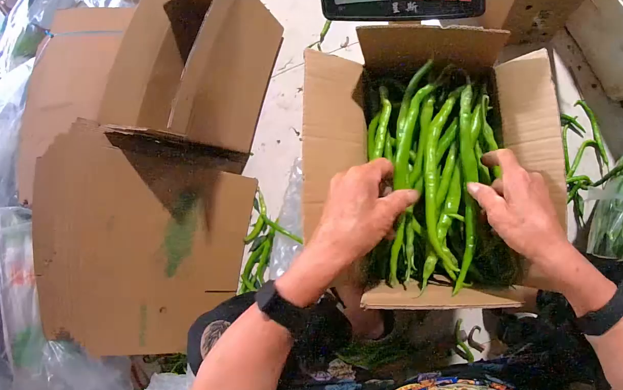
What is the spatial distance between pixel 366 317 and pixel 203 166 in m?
0.472

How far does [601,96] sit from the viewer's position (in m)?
0.519

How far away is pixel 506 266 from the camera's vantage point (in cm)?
30.9

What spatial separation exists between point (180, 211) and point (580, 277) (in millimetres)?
688

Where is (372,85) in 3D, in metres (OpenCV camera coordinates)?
(0.078, -0.149, 0.401)

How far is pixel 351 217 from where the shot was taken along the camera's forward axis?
0.273 m

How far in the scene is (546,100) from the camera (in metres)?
0.273

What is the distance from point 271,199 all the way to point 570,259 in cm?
65.1

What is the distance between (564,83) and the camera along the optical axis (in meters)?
0.559

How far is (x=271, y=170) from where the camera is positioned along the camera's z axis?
77.1 centimetres

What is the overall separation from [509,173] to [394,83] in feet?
0.656

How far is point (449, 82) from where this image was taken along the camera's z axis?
0.362 metres

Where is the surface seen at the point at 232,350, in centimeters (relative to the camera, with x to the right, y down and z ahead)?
(-7.0, 12.7, 23.5)

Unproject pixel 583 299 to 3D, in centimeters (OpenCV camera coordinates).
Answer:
(23.5, 9.0, 18.7)

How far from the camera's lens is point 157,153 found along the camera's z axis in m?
0.610

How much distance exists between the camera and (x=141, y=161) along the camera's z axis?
1.940 feet
